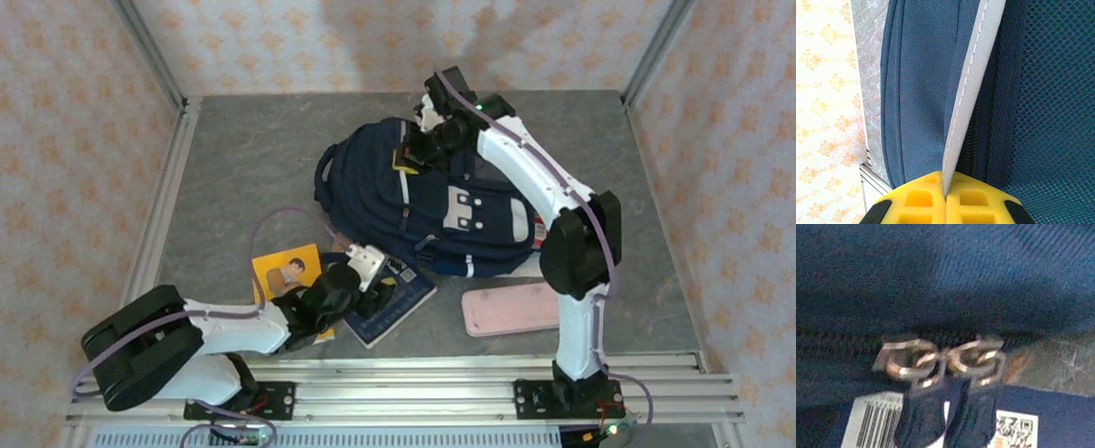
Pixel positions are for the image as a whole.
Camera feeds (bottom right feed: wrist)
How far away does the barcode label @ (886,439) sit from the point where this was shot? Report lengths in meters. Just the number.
0.151
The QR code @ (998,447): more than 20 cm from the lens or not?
No
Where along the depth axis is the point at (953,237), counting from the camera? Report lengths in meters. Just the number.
0.087
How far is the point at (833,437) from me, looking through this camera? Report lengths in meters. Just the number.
0.148
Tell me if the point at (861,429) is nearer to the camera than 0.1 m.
No
